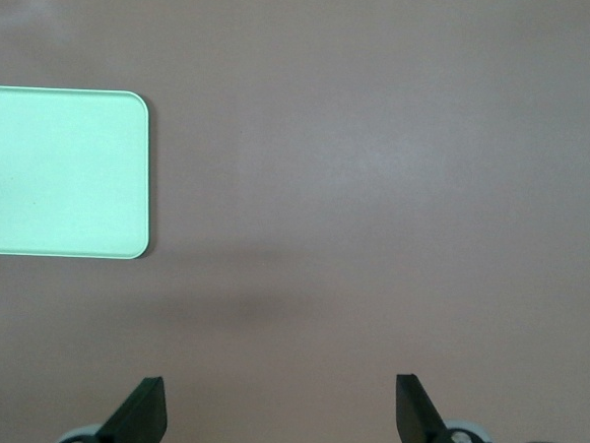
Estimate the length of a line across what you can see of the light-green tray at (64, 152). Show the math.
Real span ≈ 26.7 cm
Edge pixels: (64, 89), (64, 255)
Span in pixels = 255 − 89 = 166 px
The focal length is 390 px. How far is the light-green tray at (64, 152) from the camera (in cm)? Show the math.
Depth = focal length × real span ÷ span in pixels = 390 × 26.7 ÷ 166 = 62.7 cm
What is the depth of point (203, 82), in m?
0.617
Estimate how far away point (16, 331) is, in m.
0.667
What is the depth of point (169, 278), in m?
0.654
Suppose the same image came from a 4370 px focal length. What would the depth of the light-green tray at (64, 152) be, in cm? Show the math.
Depth = focal length × real span ÷ span in pixels = 4370 × 26.7 ÷ 166 = 702.9 cm
